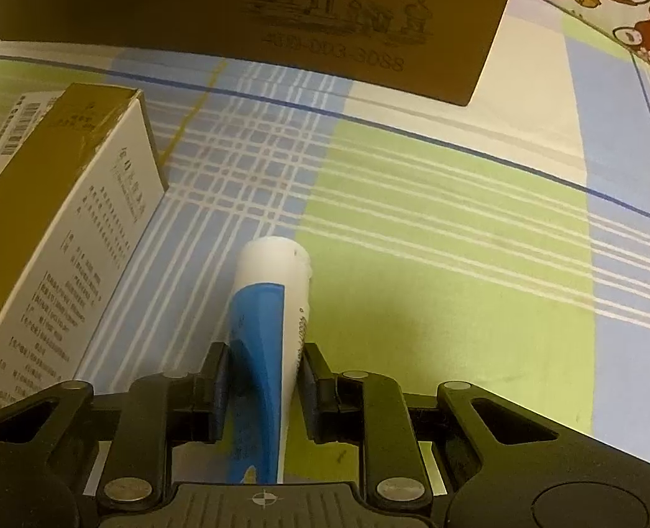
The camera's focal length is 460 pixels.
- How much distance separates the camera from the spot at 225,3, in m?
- ~0.221 m
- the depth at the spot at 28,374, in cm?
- ~12.7 cm
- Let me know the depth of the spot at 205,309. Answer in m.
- ~0.182 m
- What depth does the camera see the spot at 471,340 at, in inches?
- ~7.3 in
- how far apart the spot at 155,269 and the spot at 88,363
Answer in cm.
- ~5.0 cm
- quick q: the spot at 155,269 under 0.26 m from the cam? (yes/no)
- Yes
